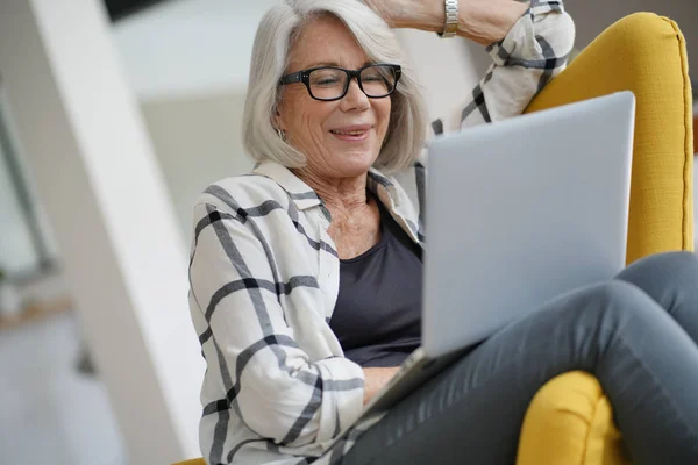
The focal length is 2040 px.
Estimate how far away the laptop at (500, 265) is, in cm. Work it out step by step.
Edges: (630, 92), (352, 430)
True span: about 37.7 cm
Span in pixels = sqrt((630 - 352)^2 + (430 - 92)^2) = 438 px
Depth = focal length * true span / span in pixels = 2040 * 37.7 / 438 = 175.6 cm
